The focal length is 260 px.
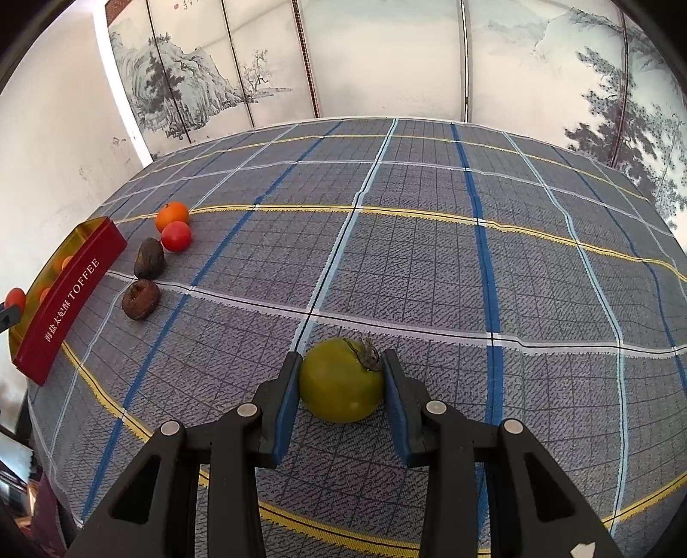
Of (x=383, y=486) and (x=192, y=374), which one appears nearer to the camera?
(x=383, y=486)

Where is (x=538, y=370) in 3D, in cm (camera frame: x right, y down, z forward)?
(10.6, 4.2, 10.9)

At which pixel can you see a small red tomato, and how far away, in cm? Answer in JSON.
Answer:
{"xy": [176, 236], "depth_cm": 20.9}

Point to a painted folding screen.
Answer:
(387, 56)

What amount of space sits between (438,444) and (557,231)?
223mm

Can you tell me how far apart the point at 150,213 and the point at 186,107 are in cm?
127.3

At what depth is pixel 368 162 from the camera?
283 millimetres

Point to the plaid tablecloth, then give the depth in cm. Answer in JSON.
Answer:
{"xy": [430, 258], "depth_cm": 17.2}

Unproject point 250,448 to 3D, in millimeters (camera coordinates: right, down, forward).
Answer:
(-26, 44, 62)

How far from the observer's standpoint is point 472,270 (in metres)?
0.160

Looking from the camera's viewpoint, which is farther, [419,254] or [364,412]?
[419,254]

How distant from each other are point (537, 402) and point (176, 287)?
0.262 meters

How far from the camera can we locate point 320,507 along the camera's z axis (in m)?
0.087

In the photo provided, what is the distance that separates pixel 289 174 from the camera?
291 mm

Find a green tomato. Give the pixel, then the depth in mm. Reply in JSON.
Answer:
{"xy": [341, 380], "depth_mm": 97}

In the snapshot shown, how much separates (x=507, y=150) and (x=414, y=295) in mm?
329

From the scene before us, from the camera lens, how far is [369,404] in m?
0.098

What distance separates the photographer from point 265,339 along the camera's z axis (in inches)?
5.82

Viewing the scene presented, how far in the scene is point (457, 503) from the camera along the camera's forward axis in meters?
0.040

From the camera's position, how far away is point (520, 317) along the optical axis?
131 mm

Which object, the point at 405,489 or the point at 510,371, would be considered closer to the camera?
the point at 405,489
